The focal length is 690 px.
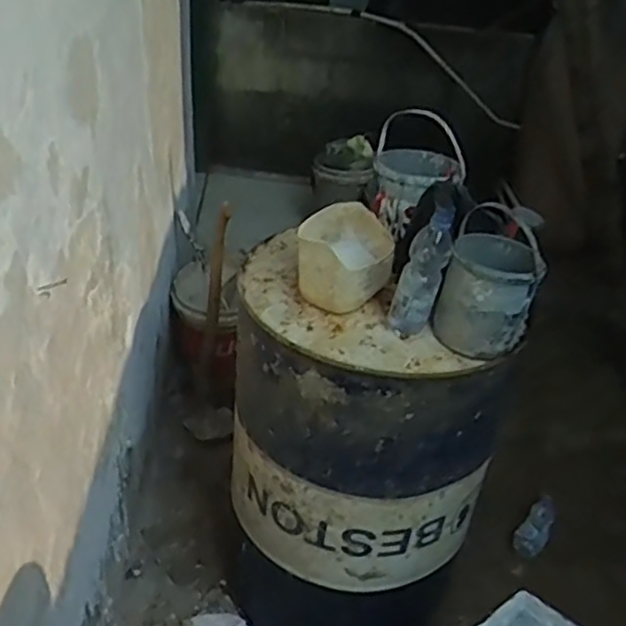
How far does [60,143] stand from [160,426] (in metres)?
1.416

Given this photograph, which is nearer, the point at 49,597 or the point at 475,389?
the point at 49,597

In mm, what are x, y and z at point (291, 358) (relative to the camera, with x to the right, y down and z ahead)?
(-39, 82, 1243)

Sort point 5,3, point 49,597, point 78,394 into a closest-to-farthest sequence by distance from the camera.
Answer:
point 5,3
point 49,597
point 78,394

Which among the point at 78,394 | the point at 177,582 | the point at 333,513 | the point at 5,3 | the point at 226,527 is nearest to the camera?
the point at 5,3

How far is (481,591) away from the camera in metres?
2.021

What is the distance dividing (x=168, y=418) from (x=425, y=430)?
1.332 m

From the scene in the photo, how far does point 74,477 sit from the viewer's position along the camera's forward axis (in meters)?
1.217

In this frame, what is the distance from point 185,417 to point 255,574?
0.691 meters

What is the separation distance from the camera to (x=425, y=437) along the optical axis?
1.273 m

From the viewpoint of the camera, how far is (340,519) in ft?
4.590

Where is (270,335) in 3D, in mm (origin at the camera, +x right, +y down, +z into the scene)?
(-76, 41, 1241)

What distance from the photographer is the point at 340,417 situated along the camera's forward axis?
125.9cm

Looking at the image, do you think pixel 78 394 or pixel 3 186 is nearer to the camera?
pixel 3 186

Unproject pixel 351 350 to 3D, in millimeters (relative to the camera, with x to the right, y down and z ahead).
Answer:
(68, 67, 1226)

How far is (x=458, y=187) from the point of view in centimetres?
130.2

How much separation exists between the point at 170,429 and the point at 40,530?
1.312 metres

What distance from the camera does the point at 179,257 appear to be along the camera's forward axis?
2649 mm

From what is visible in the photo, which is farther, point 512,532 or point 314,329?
point 512,532

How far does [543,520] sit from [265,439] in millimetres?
1212

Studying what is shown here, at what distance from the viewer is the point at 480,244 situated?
1357 mm

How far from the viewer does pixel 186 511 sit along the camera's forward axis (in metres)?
2.168

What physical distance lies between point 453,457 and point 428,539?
0.839 ft
